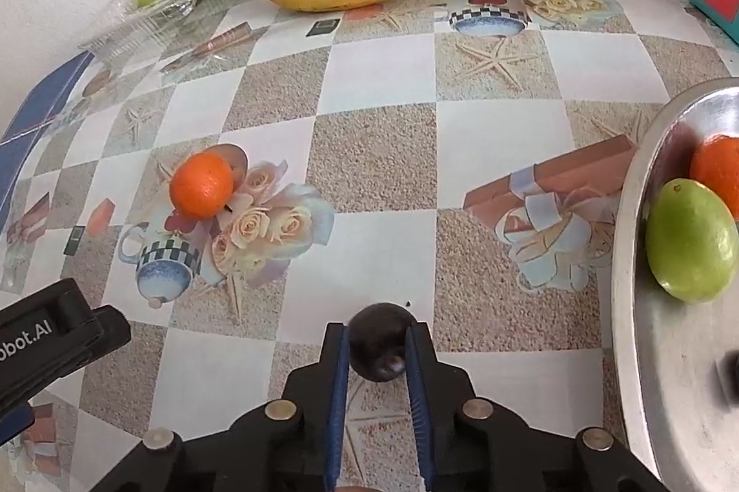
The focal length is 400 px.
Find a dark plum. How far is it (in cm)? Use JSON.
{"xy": [379, 348], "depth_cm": 13.1}
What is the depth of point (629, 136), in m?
0.161
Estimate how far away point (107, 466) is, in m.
0.152
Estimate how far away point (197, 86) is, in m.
0.268
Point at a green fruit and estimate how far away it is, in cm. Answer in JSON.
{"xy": [692, 242], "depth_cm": 9.8}
